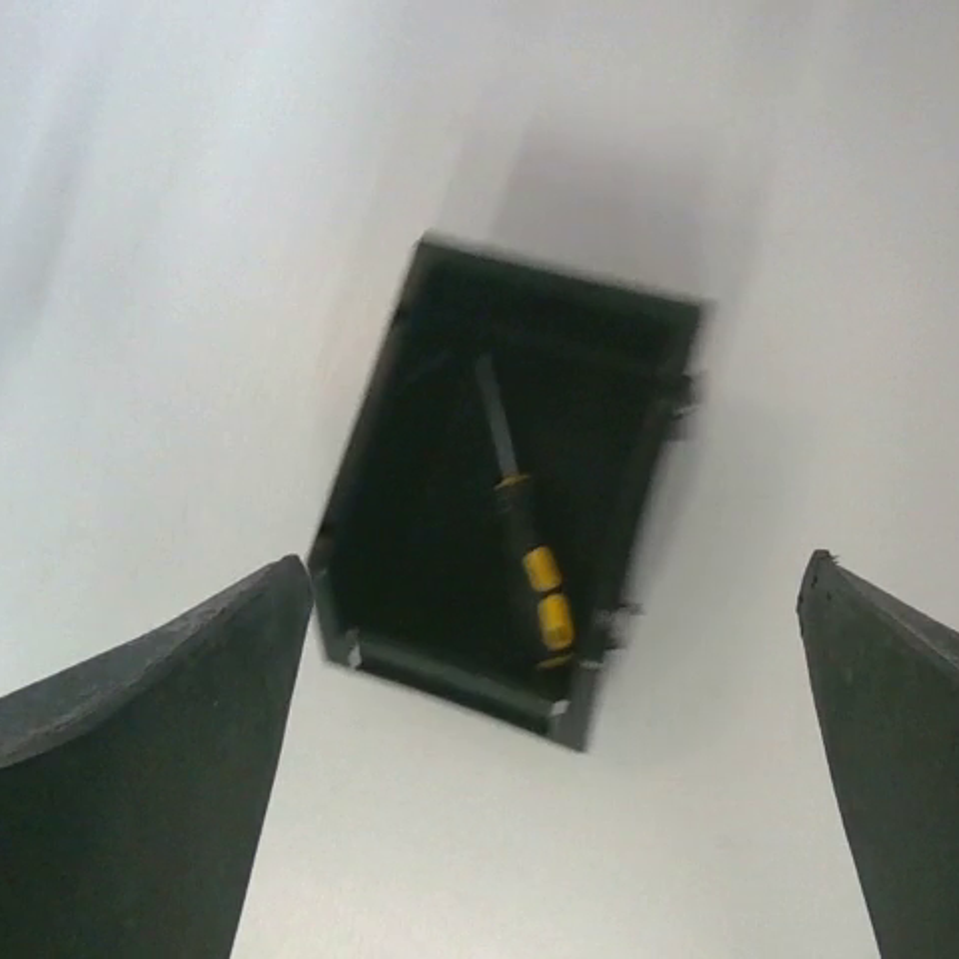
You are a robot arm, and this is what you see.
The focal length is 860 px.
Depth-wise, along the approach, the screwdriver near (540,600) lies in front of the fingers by 5 inches.
